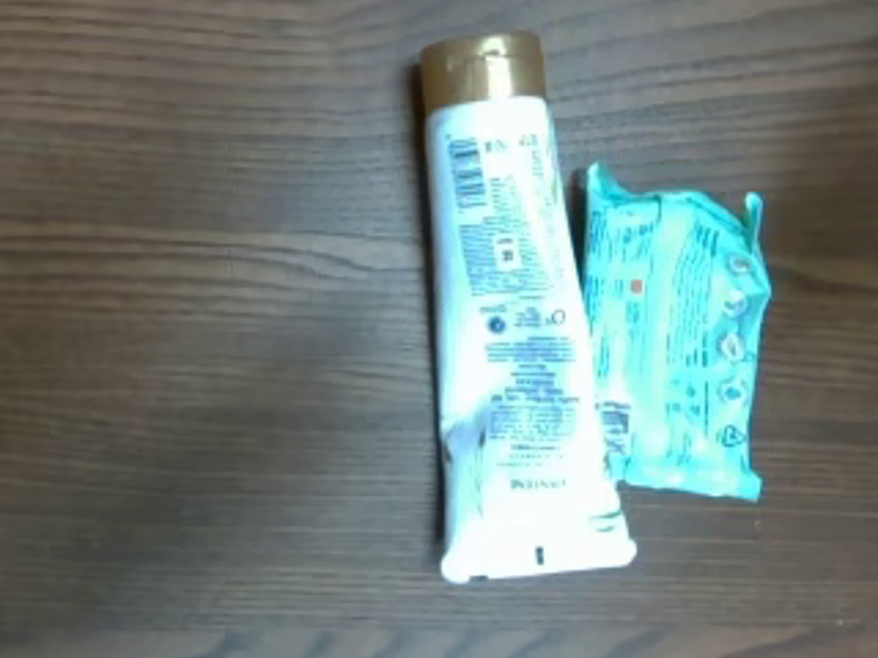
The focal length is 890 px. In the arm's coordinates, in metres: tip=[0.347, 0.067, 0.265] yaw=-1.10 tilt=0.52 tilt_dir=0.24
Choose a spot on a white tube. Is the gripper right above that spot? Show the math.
White tube: pixel (530, 503)
Where the gripper would land: (313, 363)
Error right in the image ~ 0.082 m
Error up in the image ~ -0.050 m
Image right, in the arm's axes = (cos(yaw), sin(yaw)) = (cos(-1.10), sin(-1.10)) = (0.454, -0.891)
Image up, in the arm's axes = (-sin(yaw), cos(yaw)) = (0.891, 0.454)
Move = error right * image right + error up * image up = 0.082 * (0.454, -0.891) + (-0.050) * (0.891, 0.454) = (-0.007, -0.096) m
New position = tip + move = (0.347, 0.067) + (-0.007, -0.096) = (0.340, -0.029) m
Distance to move = sqrt((-0.007)**2 + (-0.096)**2) = 0.096 m
Lined up (within 0.02 m)? 0.096 >= 0.02, so no
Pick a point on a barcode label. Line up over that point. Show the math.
Barcode label: pixel (465, 149)
Where the gripper would land: (313, 363)
Error right in the image ~ 0.053 m
Error up in the image ~ 0.083 m
Image right, in the arm's axes = (cos(yaw), sin(yaw)) = (cos(-1.10), sin(-1.10)) = (0.454, -0.891)
Image up, in the arm's axes = (-sin(yaw), cos(yaw)) = (0.891, 0.454)
Move = error right * image right + error up * image up = 0.053 * (0.454, -0.891) + 0.083 * (0.891, 0.454) = (0.098, -0.010) m
New position = tip + move = (0.347, 0.067) + (0.098, -0.010) = (0.445, 0.057) m
Distance to move = sqrt(0.098**2 + (-0.010)**2) = 0.099 m
Lined up before the move (within 0.02 m)? 0.099 >= 0.02, so no
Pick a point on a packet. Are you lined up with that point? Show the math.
Packet: pixel (679, 289)
Where the gripper would land: (313, 363)
Error right in the image ~ 0.144 m
Error up in the image ~ 0.032 m
Image right, in the arm's axes = (cos(yaw), sin(yaw)) = (cos(-1.10), sin(-1.10)) = (0.454, -0.891)
Image up, in the arm's axes = (-sin(yaw), cos(yaw)) = (0.891, 0.454)
Move = error right * image right + error up * image up = 0.144 * (0.454, -0.891) + 0.032 * (0.891, 0.454) = (0.094, -0.114) m
New position = tip + move = (0.347, 0.067) + (0.094, -0.114) = (0.441, -0.047) m
Distance to move = sqrt(0.094**2 + (-0.114)**2) = 0.148 m
Lined up (within 0.02 m)? 0.148 >= 0.02, so no
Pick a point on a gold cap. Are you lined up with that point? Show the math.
Gold cap: pixel (489, 67)
Where the gripper would land: (313, 363)
Error right in the image ~ 0.062 m
Error up in the image ~ 0.113 m
Image right, in the arm's axes = (cos(yaw), sin(yaw)) = (cos(-1.10), sin(-1.10)) = (0.454, -0.891)
Image up, in the arm's axes = (-sin(yaw), cos(yaw)) = (0.891, 0.454)
Move = error right * image right + error up * image up = 0.062 * (0.454, -0.891) + 0.113 * (0.891, 0.454) = (0.129, -0.004) m
New position = tip + move = (0.347, 0.067) + (0.129, -0.004) = (0.476, 0.063) m
Distance to move = sqrt(0.129**2 + (-0.004)**2) = 0.129 m
Lined up (within 0.02 m)? 0.129 >= 0.02, so no
